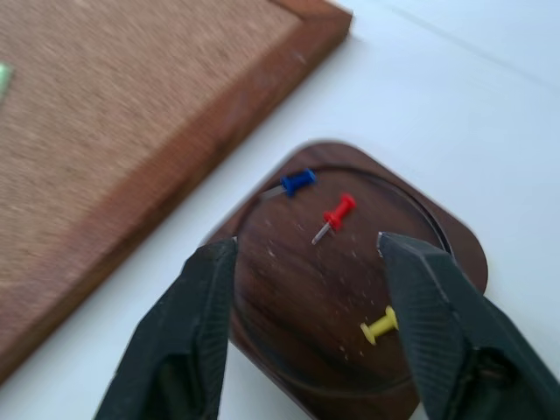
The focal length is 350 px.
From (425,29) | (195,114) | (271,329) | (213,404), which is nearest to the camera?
(213,404)

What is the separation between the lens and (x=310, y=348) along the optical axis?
12.4cm

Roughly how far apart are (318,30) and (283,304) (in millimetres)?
141

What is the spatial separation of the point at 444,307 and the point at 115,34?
0.637 feet

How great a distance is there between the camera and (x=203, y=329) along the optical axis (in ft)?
0.214

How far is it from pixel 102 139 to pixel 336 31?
0.127 m

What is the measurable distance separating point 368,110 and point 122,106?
0.391 ft

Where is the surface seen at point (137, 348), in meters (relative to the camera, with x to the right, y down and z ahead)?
(-0.025, 0.025, 0.063)

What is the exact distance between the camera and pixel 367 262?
0.138 meters

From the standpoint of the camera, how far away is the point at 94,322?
12.9cm

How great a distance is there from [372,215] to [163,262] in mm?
88

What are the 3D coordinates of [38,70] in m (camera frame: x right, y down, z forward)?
(-0.114, -0.068, 0.165)

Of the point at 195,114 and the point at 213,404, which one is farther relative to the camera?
the point at 195,114

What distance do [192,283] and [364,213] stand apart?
0.298 feet

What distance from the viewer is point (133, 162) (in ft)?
0.482

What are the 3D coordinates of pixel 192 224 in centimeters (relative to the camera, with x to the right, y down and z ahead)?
(-3.5, 0.6, 14.7)

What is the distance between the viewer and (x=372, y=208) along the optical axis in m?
0.146

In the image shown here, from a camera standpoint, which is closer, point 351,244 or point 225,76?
point 351,244

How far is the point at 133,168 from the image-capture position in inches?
5.74

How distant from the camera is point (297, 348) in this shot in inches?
4.87

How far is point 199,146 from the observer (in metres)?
0.150

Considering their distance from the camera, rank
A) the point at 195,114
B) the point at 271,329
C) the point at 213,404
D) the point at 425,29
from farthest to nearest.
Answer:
the point at 425,29 > the point at 195,114 > the point at 271,329 > the point at 213,404

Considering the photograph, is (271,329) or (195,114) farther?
(195,114)
